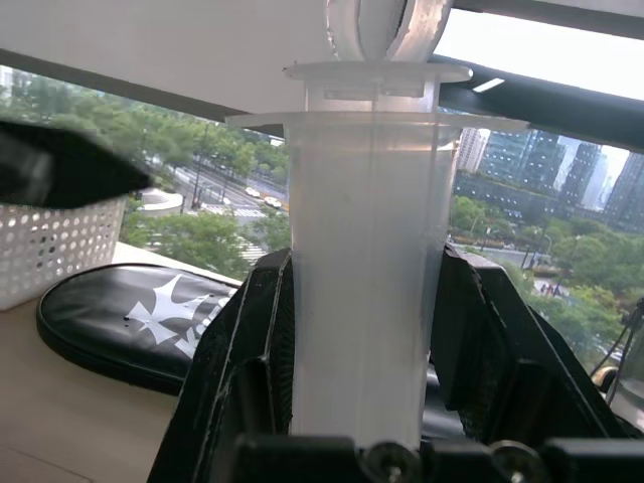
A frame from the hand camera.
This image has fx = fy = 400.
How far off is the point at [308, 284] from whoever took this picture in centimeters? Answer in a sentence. Looking through the camera, the point at [308, 284] is about 9.0 centimetres away.
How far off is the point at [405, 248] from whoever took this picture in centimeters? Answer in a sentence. Looking through the camera, the point at [405, 248] is about 8.3 centimetres away.
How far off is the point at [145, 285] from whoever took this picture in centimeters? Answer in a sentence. Looking through the camera, the point at [145, 285] is about 44.2 centimetres away.
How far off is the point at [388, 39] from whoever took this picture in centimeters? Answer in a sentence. Looking through the camera, the point at [388, 39] is about 8.3 centimetres away.
